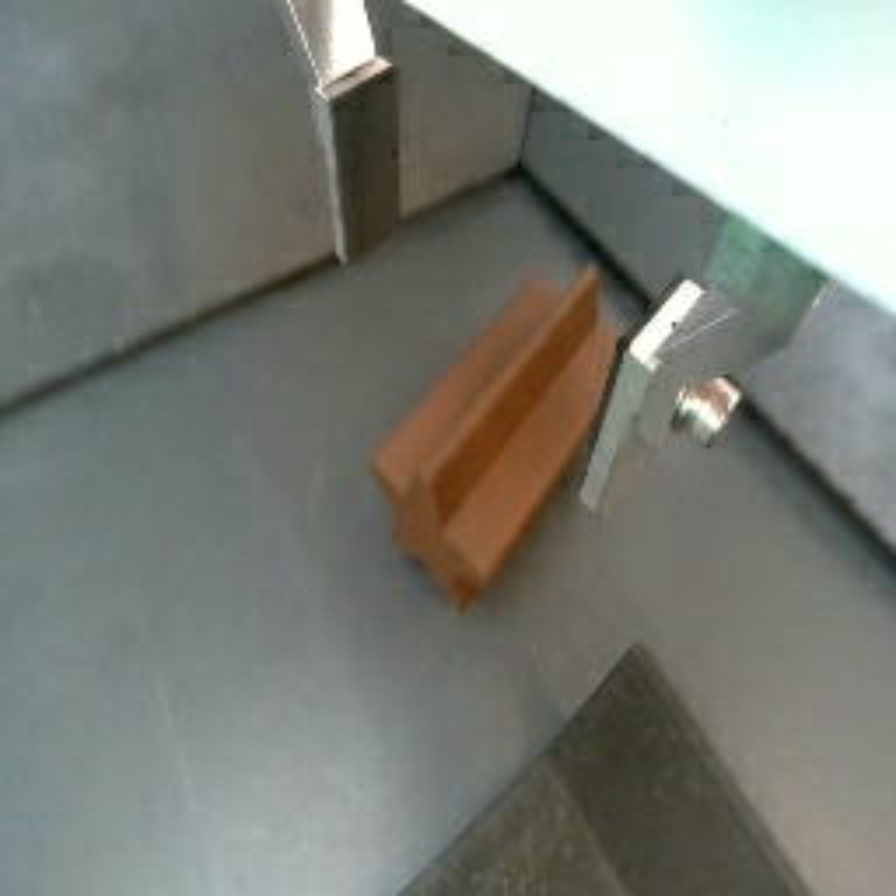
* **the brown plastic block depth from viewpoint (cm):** 18.3
